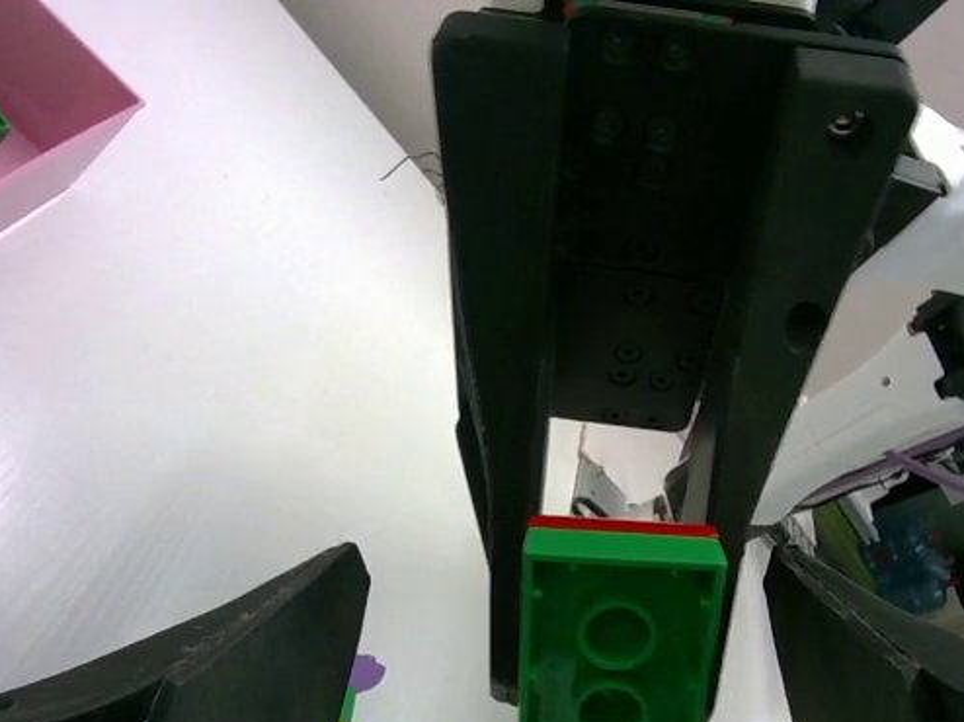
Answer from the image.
**Compared with the pink bin located at <67, 106>, which side is the green brick located at <621, 605> on in the image, left or right?**
Right

**Is the pink bin located at <67, 106> at a smaller or larger distance from the camera than the green brick located at <621, 605>? Say closer or farther.**
Farther

**If you start at the green brick located at <621, 605> and move toward the pink bin located at <67, 106> in the picture, do you go down or up?**
Up

